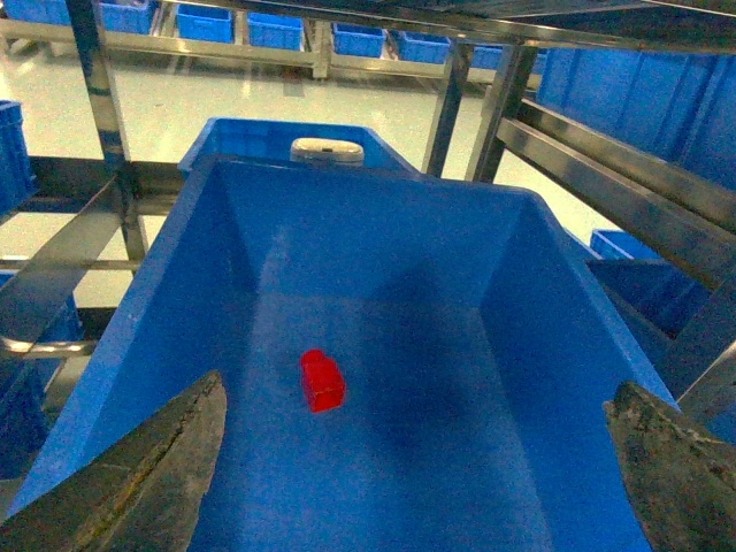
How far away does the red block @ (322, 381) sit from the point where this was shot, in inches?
About 17.6 inches from the camera.
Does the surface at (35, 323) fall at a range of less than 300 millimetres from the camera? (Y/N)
N
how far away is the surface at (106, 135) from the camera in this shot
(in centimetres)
It's 85.6 centimetres away.
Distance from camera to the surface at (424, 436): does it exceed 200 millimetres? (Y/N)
Y
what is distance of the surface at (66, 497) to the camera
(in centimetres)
Around 6.4 centimetres.
